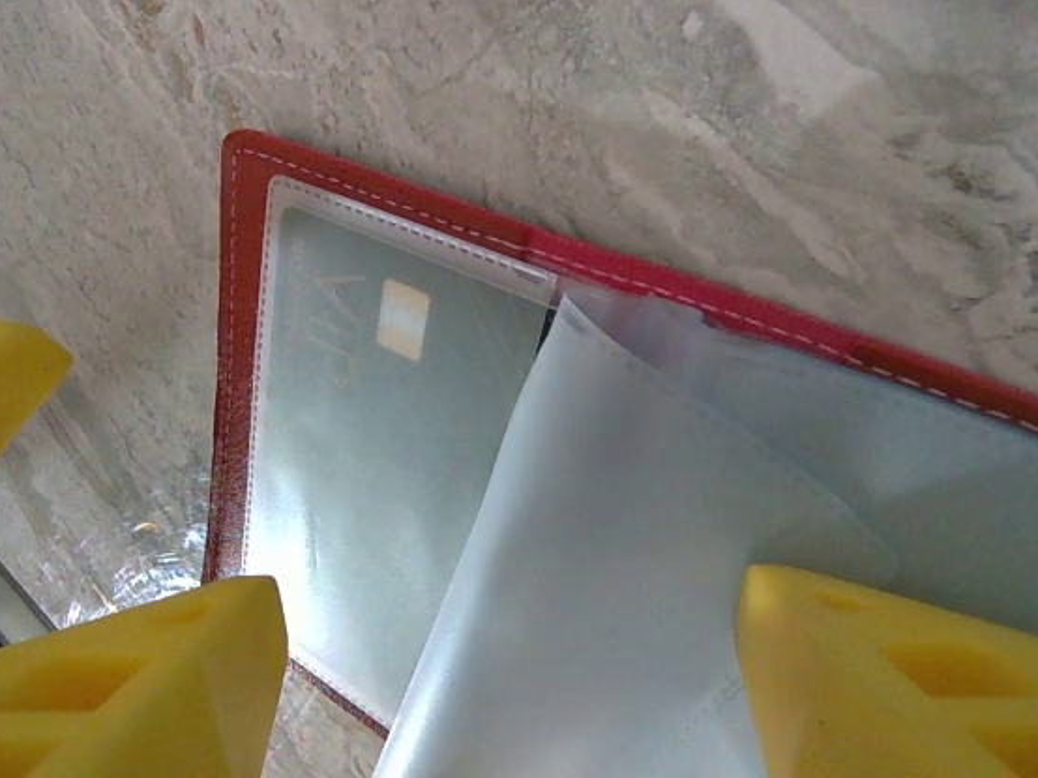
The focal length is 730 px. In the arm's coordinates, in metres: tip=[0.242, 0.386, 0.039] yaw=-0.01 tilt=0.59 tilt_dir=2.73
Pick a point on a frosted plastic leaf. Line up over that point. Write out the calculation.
Frosted plastic leaf: at (652, 553)
Going straight down, the gripper lands at: (576, 541)
Error right in the image ≈ 0.012 m
Error up in the image ≈ 0.000 m
Image right, in the arm's axes = (cos(yaw), sin(yaw)) = (cos(-0.01), sin(-0.01)) = (1.000, -0.010)
Image up, in the arm's axes = (-sin(yaw), cos(yaw)) = (0.010, 1.000)
Move = error right × image right + error up × image up = 0.012 × (1.000, -0.010) + 0.000 × (0.010, 1.000) = (0.012, 0.000) m
Target = tip + move = (0.242, 0.386) + (0.012, 0.000) = (0.254, 0.386) m
Distance to move = √(0.012² + 0.000²) = 0.012 m
Lined up before moving (within 0.02 m)? 0.012 < 0.02, so yes
